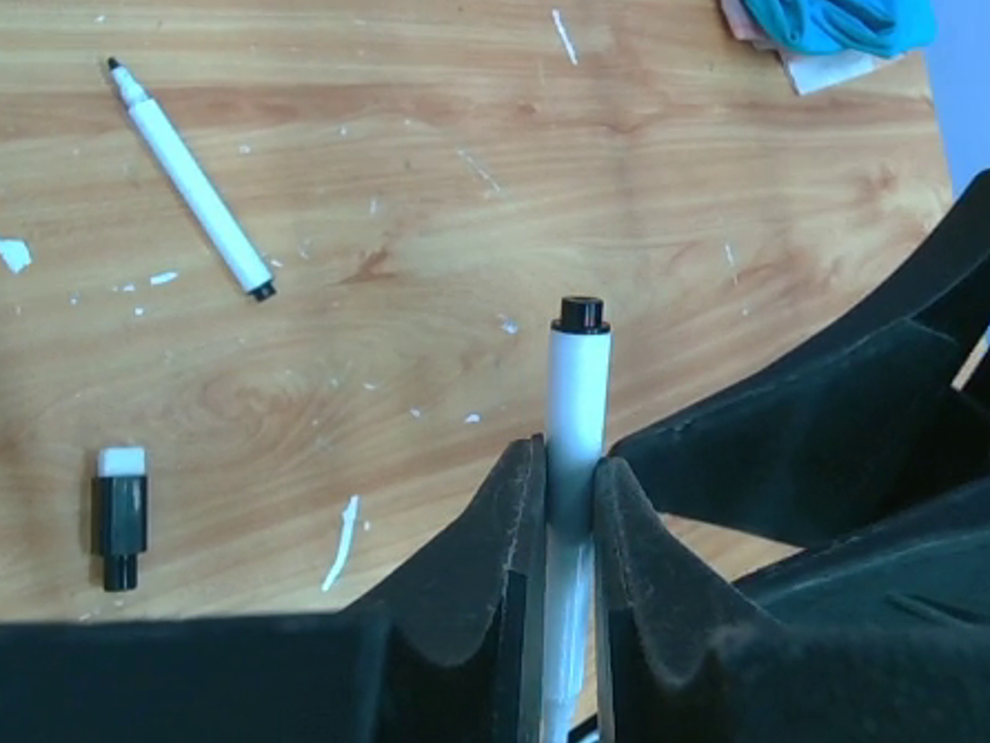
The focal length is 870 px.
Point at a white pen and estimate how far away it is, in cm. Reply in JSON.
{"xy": [154, 129], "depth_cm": 27.0}
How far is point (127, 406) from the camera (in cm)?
26.2
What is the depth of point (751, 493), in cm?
19.4
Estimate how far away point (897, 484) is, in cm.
20.8
